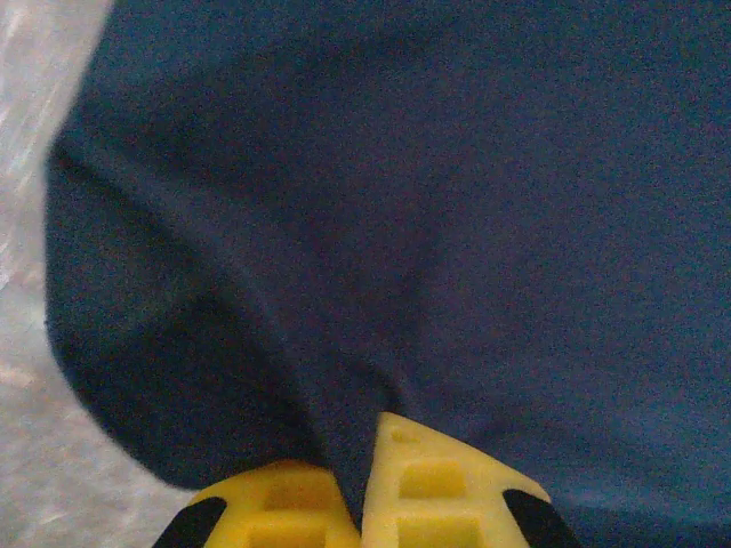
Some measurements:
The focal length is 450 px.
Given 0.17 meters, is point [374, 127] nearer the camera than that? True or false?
True.
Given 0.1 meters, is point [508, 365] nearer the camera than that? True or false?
False.
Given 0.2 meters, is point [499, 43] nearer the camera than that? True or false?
True.
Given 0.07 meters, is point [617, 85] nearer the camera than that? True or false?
False.
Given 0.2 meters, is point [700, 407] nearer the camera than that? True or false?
True.
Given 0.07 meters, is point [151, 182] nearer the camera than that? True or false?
False.
